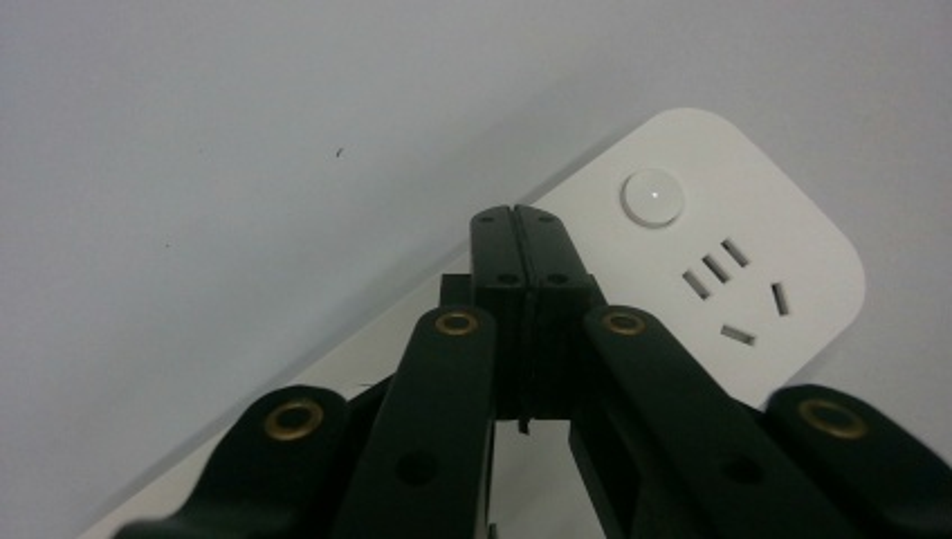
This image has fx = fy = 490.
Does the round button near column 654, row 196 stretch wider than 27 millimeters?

Nope

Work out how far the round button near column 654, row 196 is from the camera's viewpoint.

Roughly 4.6 inches.

